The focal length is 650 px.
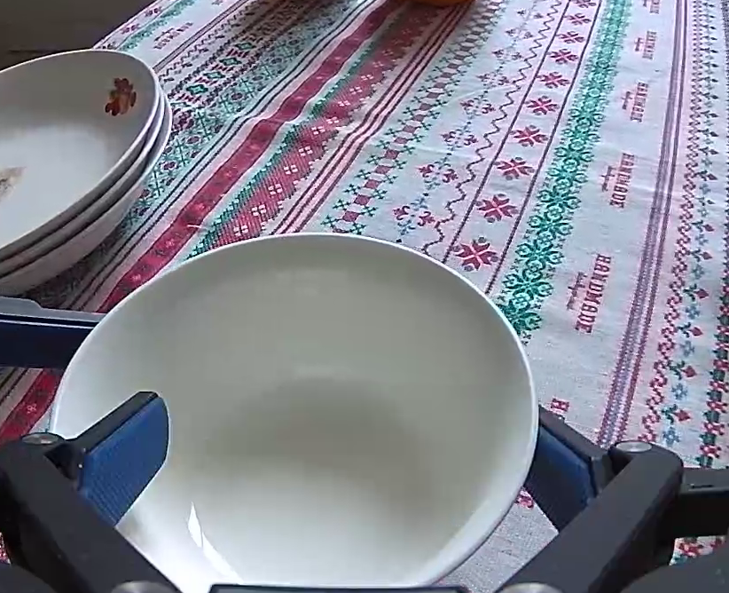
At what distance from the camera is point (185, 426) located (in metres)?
0.164

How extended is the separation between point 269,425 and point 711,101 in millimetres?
293

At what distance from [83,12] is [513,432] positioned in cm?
162.5

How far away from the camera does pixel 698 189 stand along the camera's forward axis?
271mm

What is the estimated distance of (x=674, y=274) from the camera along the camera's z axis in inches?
9.42

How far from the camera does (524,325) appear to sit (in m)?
0.233

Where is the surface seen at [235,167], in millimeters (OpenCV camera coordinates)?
(-62, -62, 312)

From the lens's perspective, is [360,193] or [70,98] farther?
[70,98]

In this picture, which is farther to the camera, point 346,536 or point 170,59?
point 170,59

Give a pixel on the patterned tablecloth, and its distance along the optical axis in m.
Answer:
[450, 108], 0.329 m

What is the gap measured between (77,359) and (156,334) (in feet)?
0.077

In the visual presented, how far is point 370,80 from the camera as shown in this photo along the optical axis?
35.3 cm

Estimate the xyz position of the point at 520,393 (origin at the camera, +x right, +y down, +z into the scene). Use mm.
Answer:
(32, 20, 131)

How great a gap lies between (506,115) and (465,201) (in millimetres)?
70

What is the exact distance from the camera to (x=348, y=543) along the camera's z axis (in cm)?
14.8

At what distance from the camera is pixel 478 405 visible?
14.2 cm

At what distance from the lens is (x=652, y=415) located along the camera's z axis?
0.659 feet
